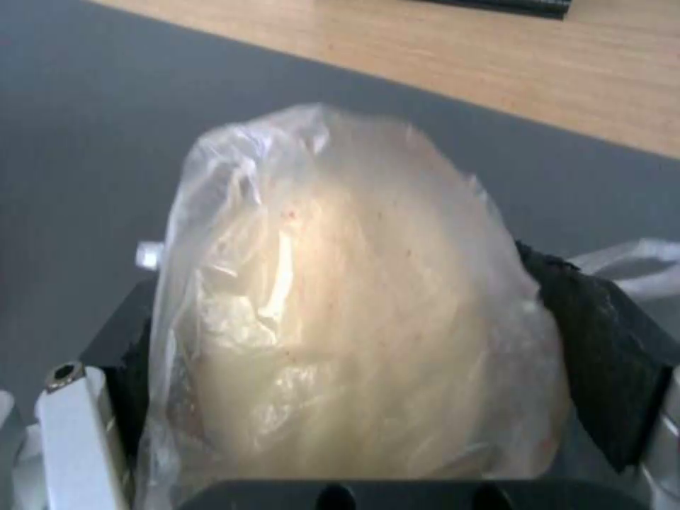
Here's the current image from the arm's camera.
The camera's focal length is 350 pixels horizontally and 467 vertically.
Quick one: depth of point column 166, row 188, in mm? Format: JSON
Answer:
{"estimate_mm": 167}
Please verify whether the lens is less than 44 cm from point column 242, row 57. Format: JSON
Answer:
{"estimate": true}
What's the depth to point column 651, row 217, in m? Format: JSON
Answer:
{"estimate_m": 0.159}
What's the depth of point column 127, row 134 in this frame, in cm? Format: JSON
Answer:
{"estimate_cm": 18.9}
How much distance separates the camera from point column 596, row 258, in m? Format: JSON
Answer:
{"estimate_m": 0.144}
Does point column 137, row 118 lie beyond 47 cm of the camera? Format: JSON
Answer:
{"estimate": false}
